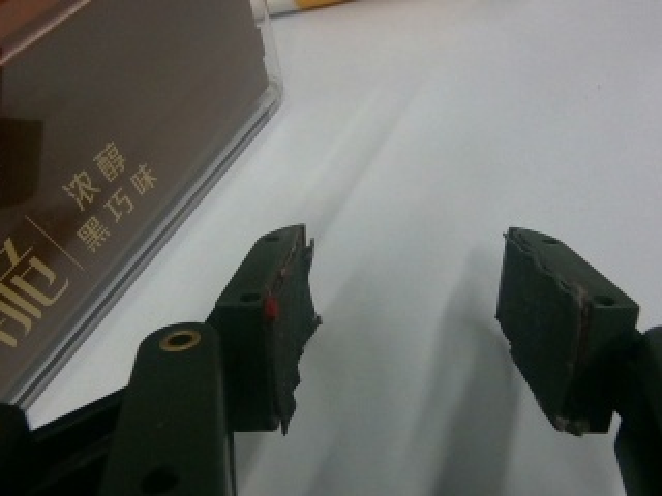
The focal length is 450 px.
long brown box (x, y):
column 58, row 156
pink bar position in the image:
pink bar not found
